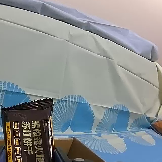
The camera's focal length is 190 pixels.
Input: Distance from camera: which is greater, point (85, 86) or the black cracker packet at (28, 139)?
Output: That's point (85, 86).
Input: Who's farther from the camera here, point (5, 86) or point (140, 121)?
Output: Point (140, 121) is farther.
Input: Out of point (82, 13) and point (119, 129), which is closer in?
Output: Point (82, 13) is closer.
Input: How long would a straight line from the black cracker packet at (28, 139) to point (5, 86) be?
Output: Close to 0.452 m.
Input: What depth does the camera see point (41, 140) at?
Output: The depth is 0.137 m.
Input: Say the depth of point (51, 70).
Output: Roughly 0.655 m.
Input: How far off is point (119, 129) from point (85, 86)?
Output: 0.354 m or so.
